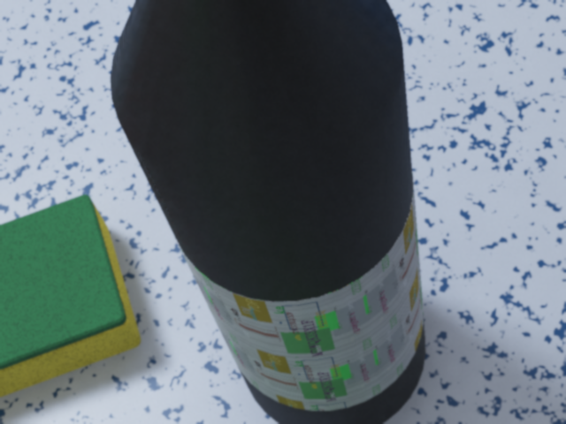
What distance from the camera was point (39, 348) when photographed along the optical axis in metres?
0.53

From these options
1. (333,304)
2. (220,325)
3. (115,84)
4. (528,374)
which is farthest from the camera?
(528,374)

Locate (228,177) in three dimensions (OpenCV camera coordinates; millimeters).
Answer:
(-15, -10, 318)

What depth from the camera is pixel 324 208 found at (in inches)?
13.25

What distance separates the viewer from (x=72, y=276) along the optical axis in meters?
0.54

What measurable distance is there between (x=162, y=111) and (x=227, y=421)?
0.822 ft

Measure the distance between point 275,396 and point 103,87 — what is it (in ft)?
0.76

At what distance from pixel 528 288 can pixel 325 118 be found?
10.28 inches

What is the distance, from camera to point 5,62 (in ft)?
2.14

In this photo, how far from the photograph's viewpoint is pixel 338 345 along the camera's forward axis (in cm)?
42.6

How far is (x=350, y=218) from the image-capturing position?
35.0cm

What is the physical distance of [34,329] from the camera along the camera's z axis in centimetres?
53.0

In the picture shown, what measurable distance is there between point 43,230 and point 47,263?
18mm

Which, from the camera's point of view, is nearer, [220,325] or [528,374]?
[220,325]

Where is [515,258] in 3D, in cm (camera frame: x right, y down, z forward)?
(11.2, 2.2, 55.2)

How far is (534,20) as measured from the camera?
61.6 cm

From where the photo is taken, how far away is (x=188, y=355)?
0.55 metres

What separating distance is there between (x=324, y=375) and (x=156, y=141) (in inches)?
6.35

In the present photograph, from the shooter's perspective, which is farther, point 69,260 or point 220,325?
point 69,260

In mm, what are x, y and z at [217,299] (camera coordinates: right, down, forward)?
(-24, 32, 411)

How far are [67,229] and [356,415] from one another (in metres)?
0.17

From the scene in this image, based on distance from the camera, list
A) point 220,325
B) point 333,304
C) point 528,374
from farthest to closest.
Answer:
point 528,374 → point 220,325 → point 333,304

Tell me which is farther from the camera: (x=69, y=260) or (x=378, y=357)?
(x=69, y=260)
